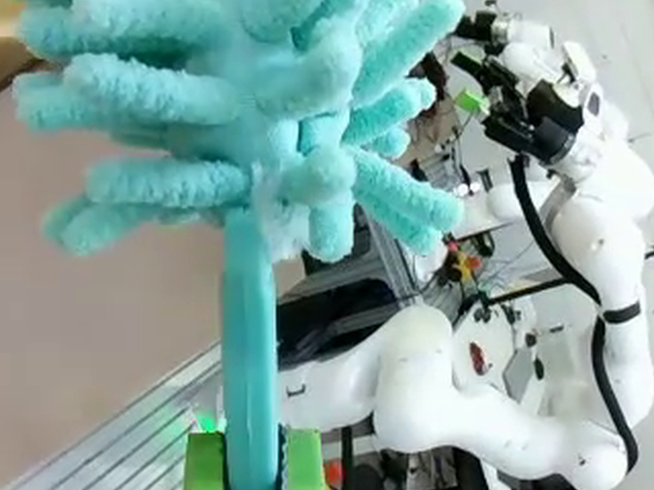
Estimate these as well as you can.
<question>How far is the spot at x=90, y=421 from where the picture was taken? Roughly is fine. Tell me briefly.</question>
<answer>Close to 794 millimeters.</answer>
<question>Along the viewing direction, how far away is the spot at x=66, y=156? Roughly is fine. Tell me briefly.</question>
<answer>About 881 millimeters.</answer>
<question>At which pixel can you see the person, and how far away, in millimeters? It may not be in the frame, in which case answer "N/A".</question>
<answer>N/A</answer>
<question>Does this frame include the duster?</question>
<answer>yep</answer>
